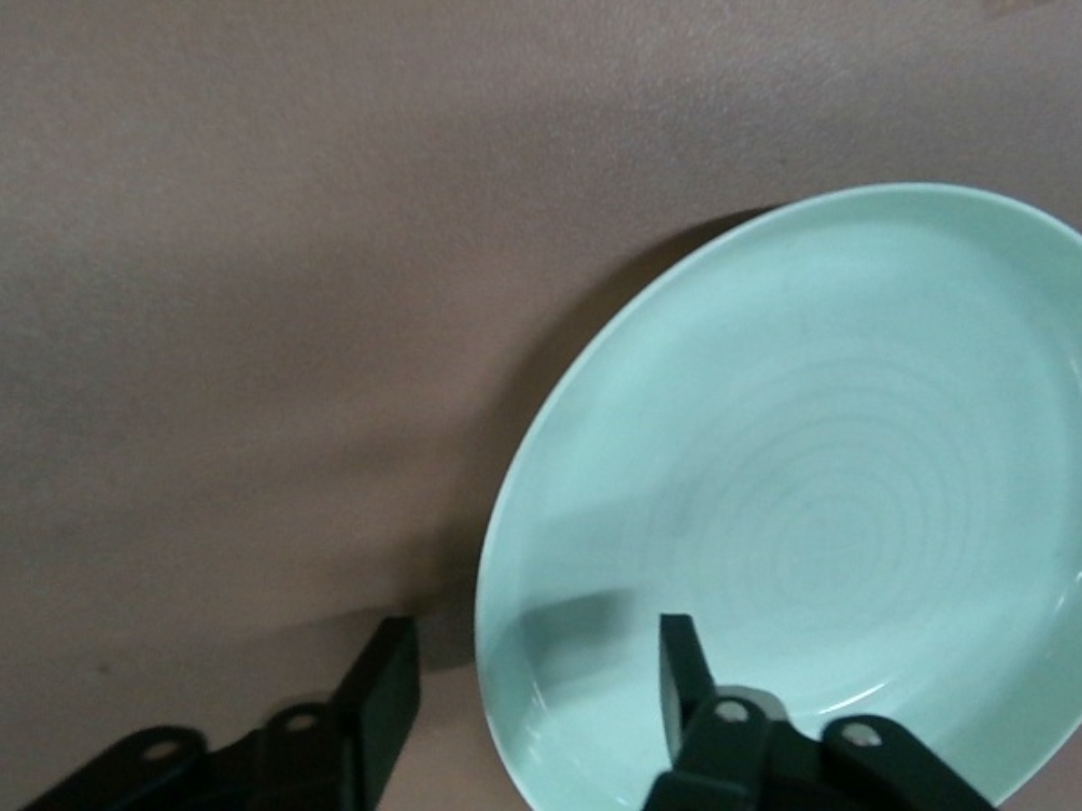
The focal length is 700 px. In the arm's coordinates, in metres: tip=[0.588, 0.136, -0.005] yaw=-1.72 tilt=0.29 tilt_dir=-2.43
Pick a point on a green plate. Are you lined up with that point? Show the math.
Green plate: pixel (857, 441)
Going straight down, the gripper lands at: (539, 648)
Error right in the image ≈ 0.080 m
Error up in the image ≈ 0.043 m
Image right, in the arm's axes = (cos(yaw), sin(yaw)) = (cos(-1.72), sin(-1.72)) = (-0.149, -0.989)
Image up, in the arm's axes = (-sin(yaw), cos(yaw)) = (0.989, -0.149)
Move = error right × image right + error up × image up = 0.080 × (-0.149, -0.989) + 0.043 × (0.989, -0.149) = (0.031, -0.086) m
Target = tip + move = (0.588, 0.136) + (0.031, -0.086) = (0.619, 0.050) m
Distance to move = √(0.031² + (-0.086)²) = 0.091 m
Lined up (within 0.02 m)? 0.091 ≥ 0.02, so no
